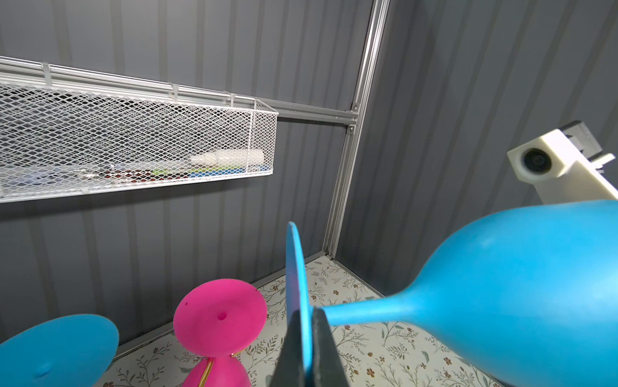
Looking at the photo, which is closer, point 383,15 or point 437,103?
point 437,103

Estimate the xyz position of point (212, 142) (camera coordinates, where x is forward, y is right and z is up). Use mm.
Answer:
(384, -155, 76)

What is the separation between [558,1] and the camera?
1.428ft

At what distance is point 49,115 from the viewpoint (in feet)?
0.79

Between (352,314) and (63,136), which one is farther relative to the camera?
(63,136)

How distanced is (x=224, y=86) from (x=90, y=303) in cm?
44.0

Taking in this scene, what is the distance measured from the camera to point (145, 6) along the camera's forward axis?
0.34 m

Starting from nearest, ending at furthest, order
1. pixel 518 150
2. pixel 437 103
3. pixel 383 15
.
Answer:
pixel 518 150 < pixel 437 103 < pixel 383 15

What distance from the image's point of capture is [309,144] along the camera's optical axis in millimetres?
677

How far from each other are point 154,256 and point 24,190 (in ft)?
0.90

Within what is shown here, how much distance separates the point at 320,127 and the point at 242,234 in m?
0.35

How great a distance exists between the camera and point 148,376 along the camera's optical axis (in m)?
0.44

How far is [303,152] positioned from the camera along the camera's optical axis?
67.1 centimetres

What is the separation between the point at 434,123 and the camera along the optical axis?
613 millimetres

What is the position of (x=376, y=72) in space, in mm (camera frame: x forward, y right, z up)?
(704, 199, 336)

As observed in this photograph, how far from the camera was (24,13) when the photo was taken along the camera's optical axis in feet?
0.89

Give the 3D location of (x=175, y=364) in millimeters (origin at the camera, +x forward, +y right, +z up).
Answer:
(466, -254, -303)

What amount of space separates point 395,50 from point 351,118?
20.4 cm

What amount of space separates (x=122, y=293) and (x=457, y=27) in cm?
88.9

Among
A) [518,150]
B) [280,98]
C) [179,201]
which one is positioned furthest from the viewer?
[280,98]

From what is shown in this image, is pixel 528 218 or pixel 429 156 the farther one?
pixel 429 156

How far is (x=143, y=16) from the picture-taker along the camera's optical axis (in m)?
0.34

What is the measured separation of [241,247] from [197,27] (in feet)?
1.51
